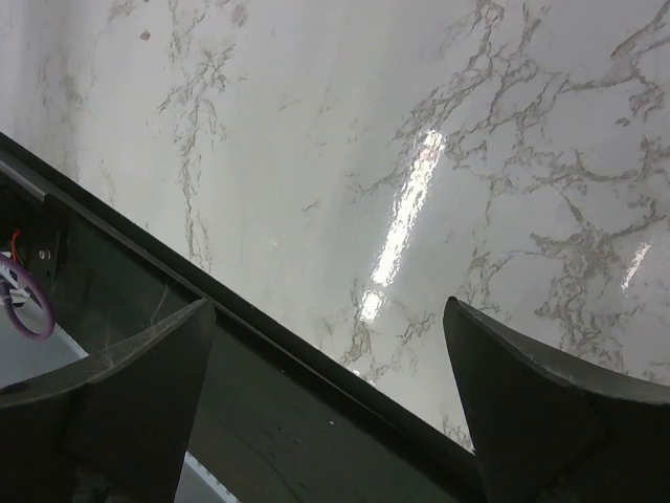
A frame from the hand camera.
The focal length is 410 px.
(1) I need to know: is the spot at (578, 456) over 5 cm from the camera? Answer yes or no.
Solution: yes
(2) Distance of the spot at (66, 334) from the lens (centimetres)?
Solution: 40.0 cm.
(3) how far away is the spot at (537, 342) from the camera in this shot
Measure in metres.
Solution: Approximately 0.101 m.
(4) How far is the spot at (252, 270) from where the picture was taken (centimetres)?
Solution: Depth: 27.1 cm.
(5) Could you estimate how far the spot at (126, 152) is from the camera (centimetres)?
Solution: Looks like 32.7 cm.
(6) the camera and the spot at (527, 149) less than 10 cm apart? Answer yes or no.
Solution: no
